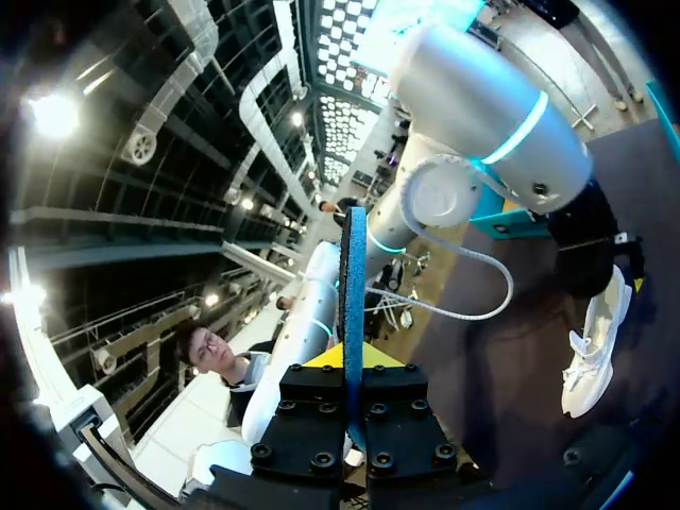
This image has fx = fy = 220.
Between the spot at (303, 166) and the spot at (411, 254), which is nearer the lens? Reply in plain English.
Comparing the spot at (411, 254) and the spot at (303, 166), the smaller distance from the camera belongs to the spot at (411, 254).

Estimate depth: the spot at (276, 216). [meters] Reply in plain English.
Relative to the camera, the spot at (276, 216) sits at a depth of 7.59 m.

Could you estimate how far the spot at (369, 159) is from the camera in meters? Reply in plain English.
The distance from the camera to the spot at (369, 159) is 6.94 m.

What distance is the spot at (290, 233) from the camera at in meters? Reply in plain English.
The range from the camera to the spot at (290, 233) is 7.76 m.

